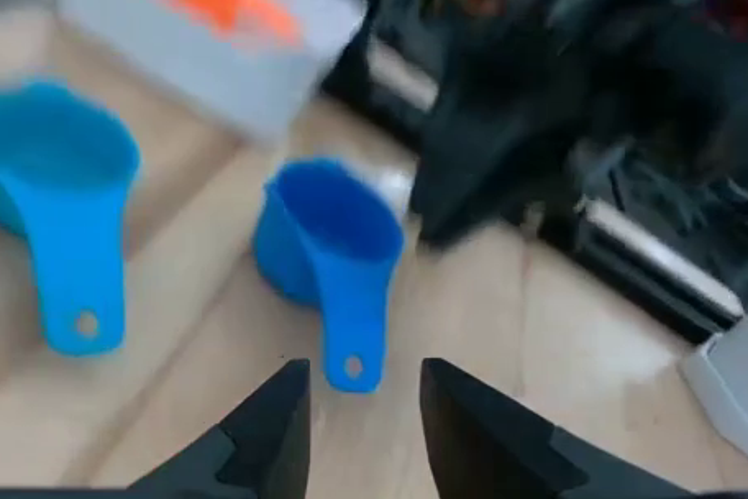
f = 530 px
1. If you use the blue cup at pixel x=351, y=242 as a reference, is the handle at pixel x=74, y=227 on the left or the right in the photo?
left
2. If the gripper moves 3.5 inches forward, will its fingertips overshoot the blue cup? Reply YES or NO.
NO
